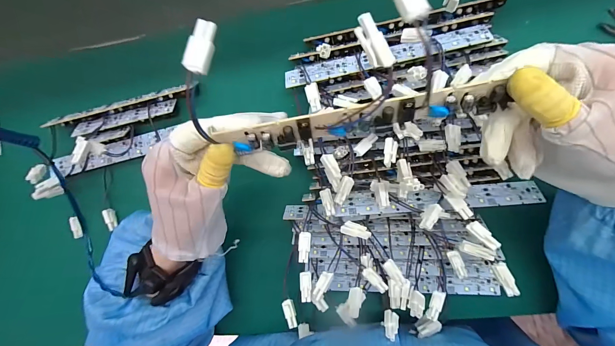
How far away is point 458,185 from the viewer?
233mm

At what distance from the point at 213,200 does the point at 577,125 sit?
22.4cm

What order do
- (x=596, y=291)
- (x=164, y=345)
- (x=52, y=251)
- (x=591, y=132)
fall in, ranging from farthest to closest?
(x=52, y=251) → (x=164, y=345) → (x=596, y=291) → (x=591, y=132)

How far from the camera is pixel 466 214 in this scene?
24.0 centimetres

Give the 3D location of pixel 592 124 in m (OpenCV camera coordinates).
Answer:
(0.154, -0.026, 0.153)

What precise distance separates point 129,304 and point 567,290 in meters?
0.383

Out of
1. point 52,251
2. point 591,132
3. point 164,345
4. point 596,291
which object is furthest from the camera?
point 52,251

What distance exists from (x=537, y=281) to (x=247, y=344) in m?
0.313

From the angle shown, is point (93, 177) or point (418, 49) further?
point (93, 177)

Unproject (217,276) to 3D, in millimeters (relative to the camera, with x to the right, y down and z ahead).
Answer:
(-88, 101, 278)

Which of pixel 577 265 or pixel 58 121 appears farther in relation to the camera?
pixel 58 121

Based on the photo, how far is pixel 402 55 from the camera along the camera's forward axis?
26.9cm

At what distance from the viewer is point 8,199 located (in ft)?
1.296

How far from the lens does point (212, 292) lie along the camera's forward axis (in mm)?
277

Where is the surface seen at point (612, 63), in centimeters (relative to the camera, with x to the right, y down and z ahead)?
(16.7, -6.0, 15.6)

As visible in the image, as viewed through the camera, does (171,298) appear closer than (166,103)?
Yes

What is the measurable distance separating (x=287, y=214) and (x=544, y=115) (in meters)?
0.226

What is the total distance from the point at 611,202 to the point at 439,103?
12.8cm

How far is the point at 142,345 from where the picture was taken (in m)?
0.260

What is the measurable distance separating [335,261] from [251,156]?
16.2 centimetres

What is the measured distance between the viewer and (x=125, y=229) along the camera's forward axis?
0.294 m

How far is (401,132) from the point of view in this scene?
0.793 ft

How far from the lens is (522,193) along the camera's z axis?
267mm
